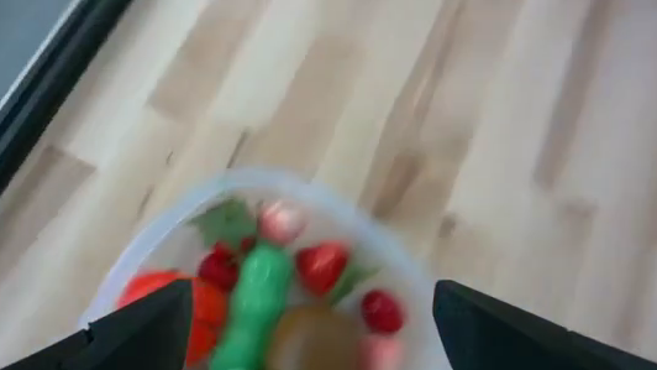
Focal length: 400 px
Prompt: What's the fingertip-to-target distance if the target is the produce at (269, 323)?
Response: 0.105 m.

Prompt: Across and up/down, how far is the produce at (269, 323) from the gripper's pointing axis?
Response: 0.015 m to the left / 0.063 m down.

